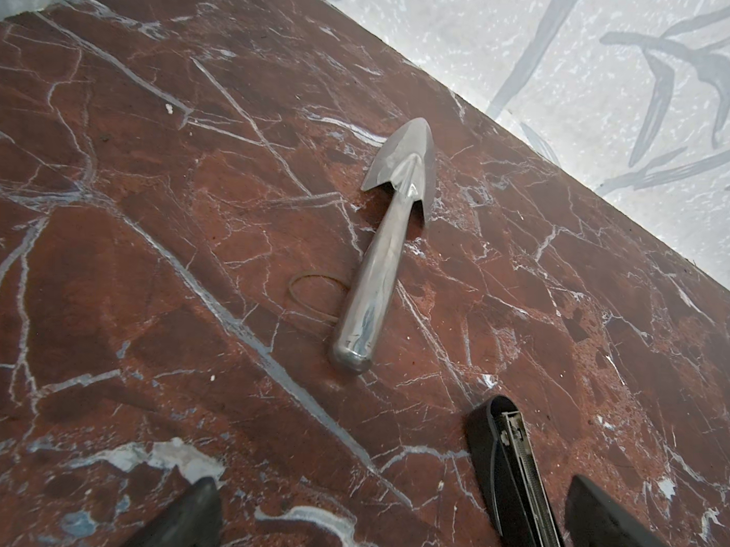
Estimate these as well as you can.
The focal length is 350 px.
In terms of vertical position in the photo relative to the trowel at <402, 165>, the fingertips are further down.
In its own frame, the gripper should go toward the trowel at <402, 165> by 0 inches right and 2 inches up.
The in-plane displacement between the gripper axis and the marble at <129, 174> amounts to 6 inches left and 2 inches up.
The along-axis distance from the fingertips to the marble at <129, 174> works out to 6 inches.
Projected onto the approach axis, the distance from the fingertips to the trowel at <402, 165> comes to 9 inches.
